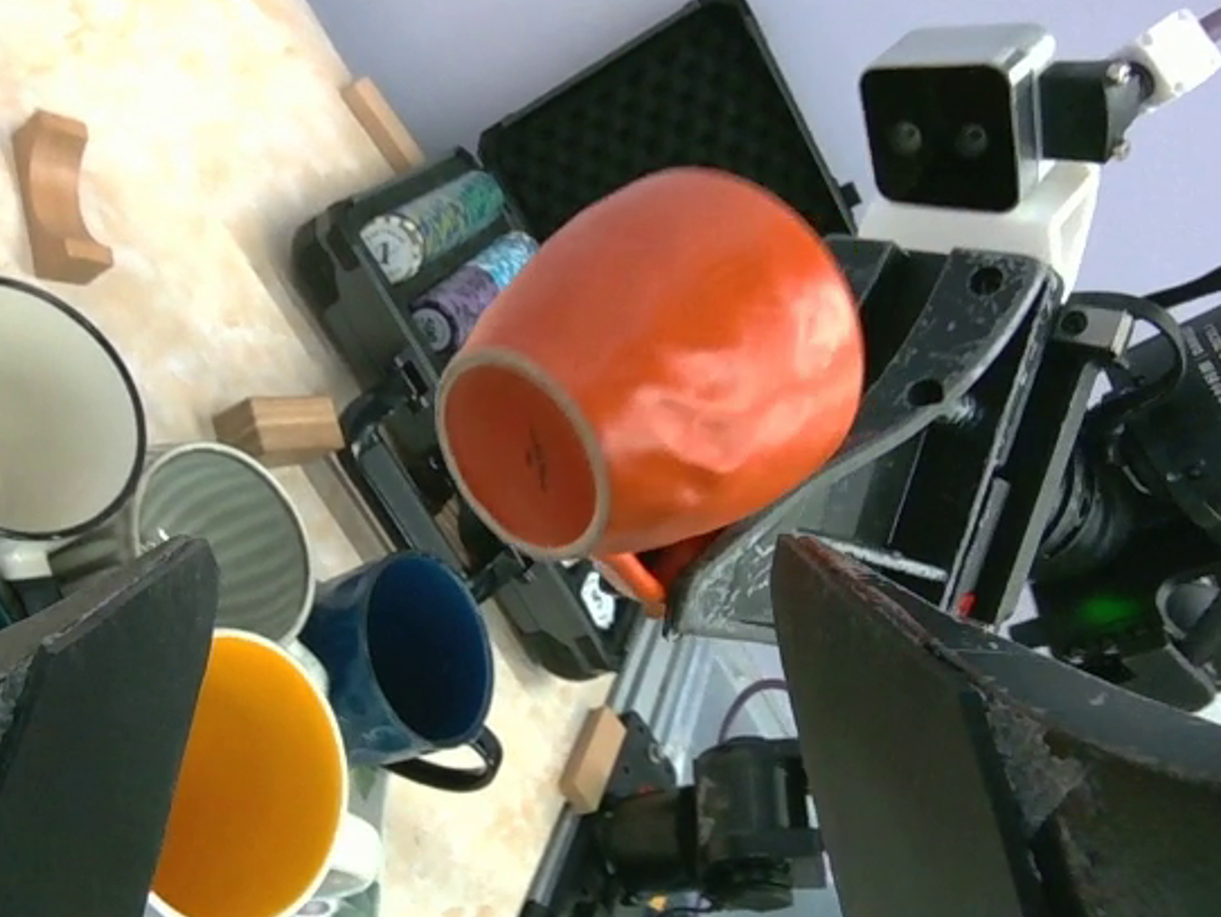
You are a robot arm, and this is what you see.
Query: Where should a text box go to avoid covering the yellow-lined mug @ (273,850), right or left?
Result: right
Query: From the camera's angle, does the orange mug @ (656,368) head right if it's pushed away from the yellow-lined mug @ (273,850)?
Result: yes
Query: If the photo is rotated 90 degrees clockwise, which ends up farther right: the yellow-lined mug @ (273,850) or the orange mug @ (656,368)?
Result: the orange mug
